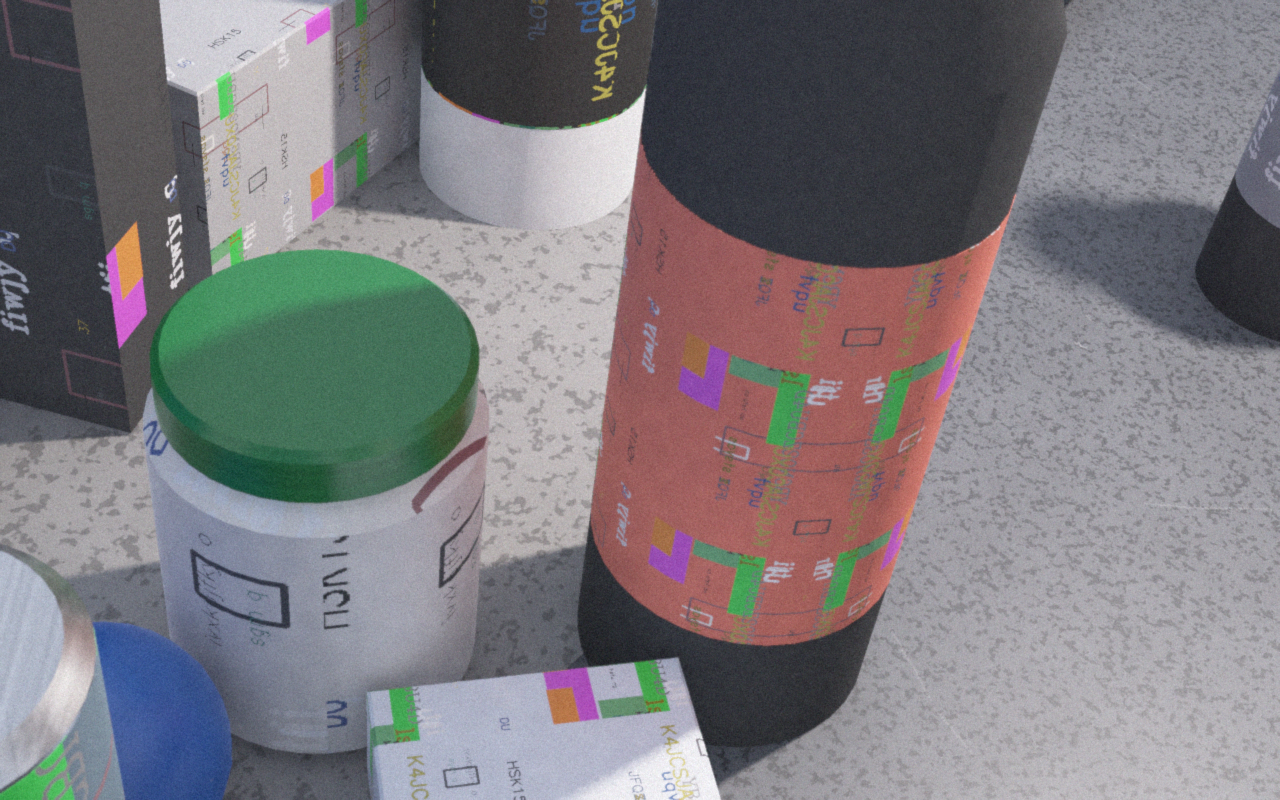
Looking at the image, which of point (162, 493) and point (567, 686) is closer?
point (162, 493)

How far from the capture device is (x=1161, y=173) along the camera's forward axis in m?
0.616

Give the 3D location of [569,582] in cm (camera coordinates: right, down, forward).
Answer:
(-1.9, 4.9, 43.2)

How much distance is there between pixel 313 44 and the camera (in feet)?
1.611

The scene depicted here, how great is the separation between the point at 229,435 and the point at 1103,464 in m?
0.281

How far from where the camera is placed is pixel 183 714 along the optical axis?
331 millimetres

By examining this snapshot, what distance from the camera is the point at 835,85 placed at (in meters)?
0.273

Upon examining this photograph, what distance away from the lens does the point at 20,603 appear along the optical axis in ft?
0.789

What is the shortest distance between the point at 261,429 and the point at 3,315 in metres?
0.153

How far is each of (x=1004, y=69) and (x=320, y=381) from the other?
0.488ft

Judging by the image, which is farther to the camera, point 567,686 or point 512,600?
point 512,600

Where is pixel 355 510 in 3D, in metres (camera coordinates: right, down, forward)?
(-0.058, 0.023, 0.329)

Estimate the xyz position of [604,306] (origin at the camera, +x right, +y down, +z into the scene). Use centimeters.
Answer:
(-1.1, -3.0, 51.9)

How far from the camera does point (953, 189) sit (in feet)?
0.954

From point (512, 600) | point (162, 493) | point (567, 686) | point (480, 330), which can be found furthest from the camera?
point (480, 330)

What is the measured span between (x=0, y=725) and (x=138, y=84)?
22.2cm

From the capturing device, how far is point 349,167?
1.771ft

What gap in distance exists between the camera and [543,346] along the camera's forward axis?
0.502m

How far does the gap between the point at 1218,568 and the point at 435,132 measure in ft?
0.921

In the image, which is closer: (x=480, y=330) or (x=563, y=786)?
(x=563, y=786)

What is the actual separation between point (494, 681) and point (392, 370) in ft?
0.257

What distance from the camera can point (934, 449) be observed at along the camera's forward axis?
0.487 m

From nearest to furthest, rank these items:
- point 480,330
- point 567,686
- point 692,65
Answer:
point 692,65, point 567,686, point 480,330
